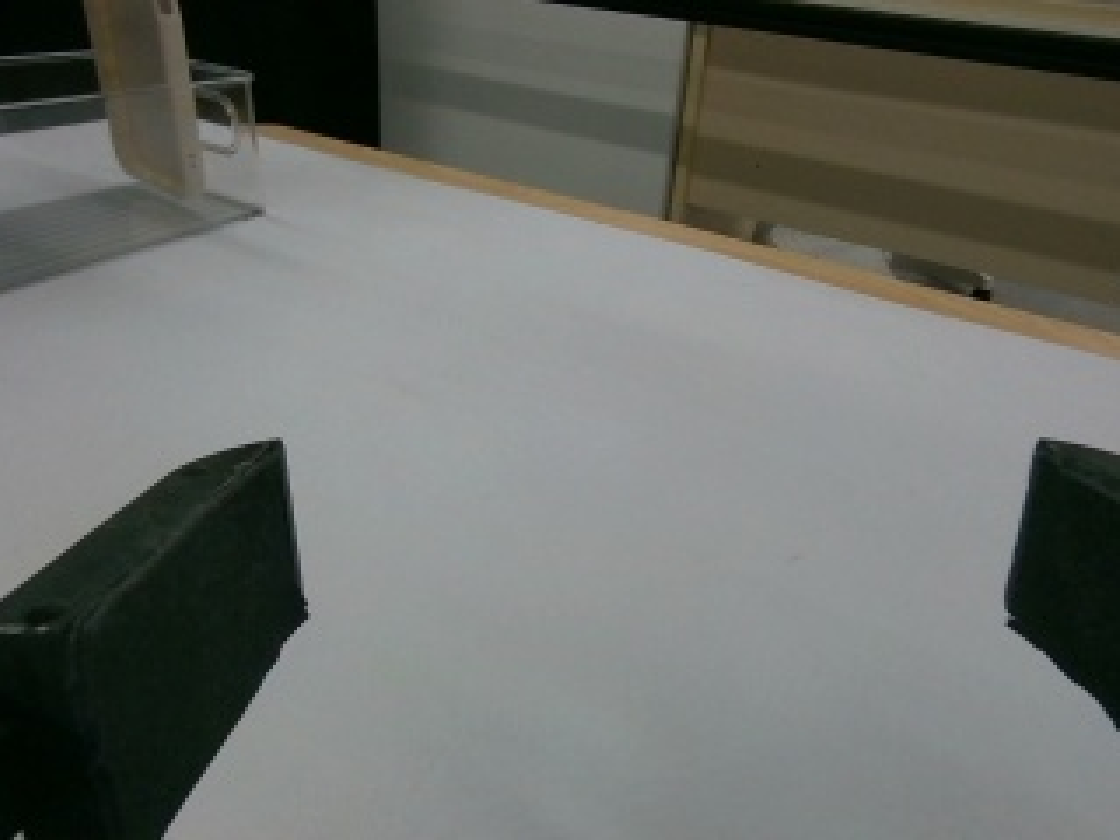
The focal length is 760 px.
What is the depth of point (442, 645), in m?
0.19
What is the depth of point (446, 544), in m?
0.22
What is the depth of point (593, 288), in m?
0.38
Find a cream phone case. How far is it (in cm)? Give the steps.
Position in the image: (148, 64)
Edges: (108, 103), (190, 89)
Size in the image = sqrt((190 - 108)**2 + (103 - 89)**2) = 83 px
True size ~ 3.9 cm
Distance = focal length * true size / size in the image = 760 * 3.9 / 83 = 35.7 cm
